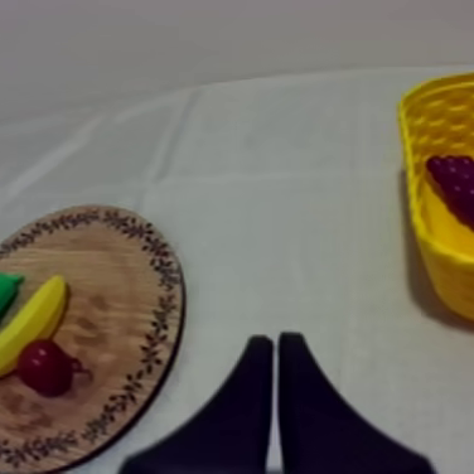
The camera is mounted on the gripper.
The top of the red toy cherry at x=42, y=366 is 48 mm above the work surface.
